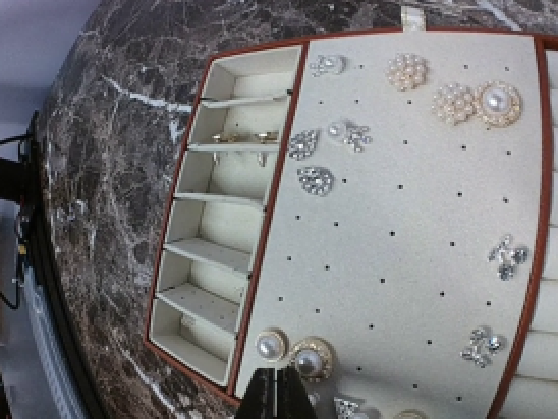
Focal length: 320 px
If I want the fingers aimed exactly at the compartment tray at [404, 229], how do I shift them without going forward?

Right 3.8 centimetres and up 4.7 centimetres.

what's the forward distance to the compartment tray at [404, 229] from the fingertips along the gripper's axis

1.7 centimetres.

